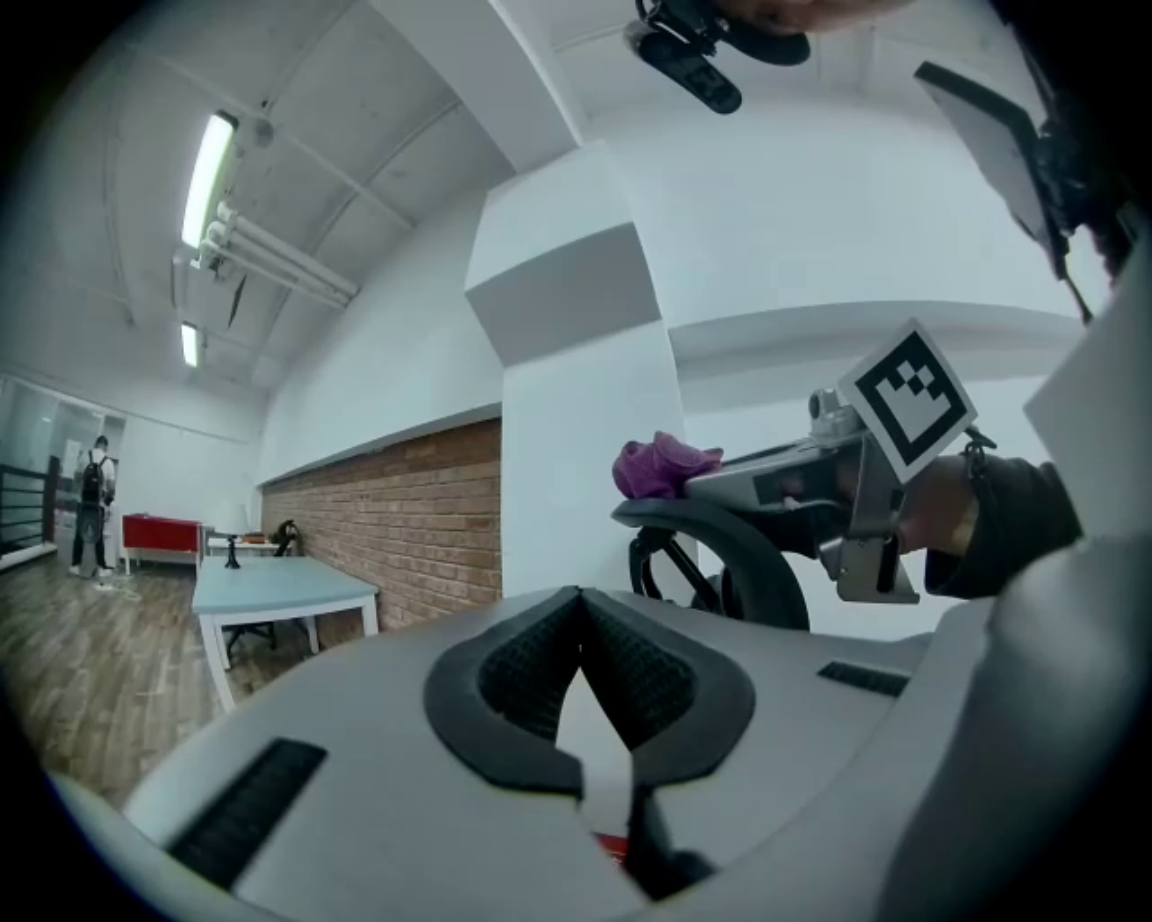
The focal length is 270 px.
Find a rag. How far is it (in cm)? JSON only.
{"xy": [663, 461], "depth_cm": 18.2}
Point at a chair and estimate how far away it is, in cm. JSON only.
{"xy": [726, 546], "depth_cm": 14.1}
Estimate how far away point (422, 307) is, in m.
1.045
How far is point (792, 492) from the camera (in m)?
0.131
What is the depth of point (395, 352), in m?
1.063
